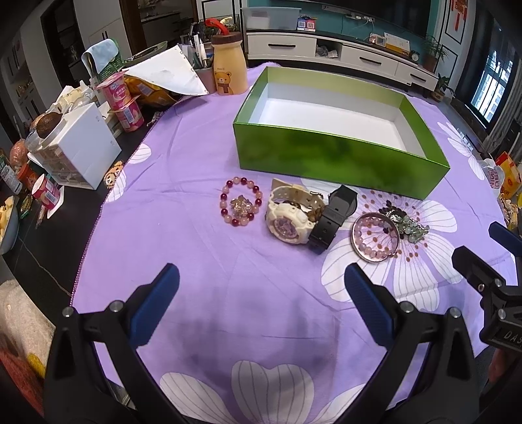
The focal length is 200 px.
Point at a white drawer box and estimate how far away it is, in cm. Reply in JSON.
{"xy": [260, 44], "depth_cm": 133.4}
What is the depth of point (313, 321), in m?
0.161
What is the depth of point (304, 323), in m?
0.161
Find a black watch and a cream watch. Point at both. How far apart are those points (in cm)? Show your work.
Black watch: pixel (341, 206), depth: about 16.8 cm
Cream watch: pixel (289, 222), depth: about 18.1 cm
Gap in the image plane: about 4.8 cm
Depth gap = 18.1 - 16.8 = 1.3 cm
Straight-line distance = sqrt(gap in the image plane^2 + depth gap^2) = sqrt(4.8^2 + 1.3^2) = 5.0 cm
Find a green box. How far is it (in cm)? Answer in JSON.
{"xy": [294, 113], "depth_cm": 33.0}
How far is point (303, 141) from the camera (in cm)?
20.1
